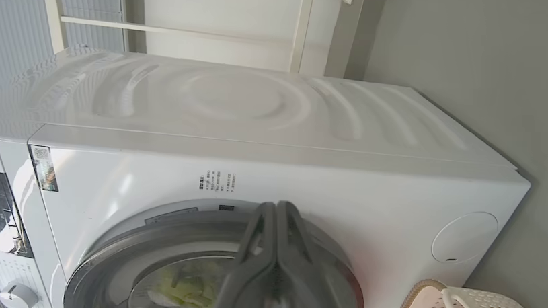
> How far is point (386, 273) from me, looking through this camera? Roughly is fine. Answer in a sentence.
It's roughly 0.52 meters from the lens.
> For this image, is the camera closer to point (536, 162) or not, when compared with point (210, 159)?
Nope.
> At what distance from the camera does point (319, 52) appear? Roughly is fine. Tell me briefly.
About 1.15 meters from the camera.
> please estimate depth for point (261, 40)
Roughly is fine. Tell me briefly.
1.10 meters or so.
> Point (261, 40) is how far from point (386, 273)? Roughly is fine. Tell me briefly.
Roughly 0.84 meters.
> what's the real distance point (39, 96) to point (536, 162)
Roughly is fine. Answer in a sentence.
They're about 0.72 meters apart.
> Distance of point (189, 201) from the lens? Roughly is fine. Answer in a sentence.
The depth is 0.42 meters.
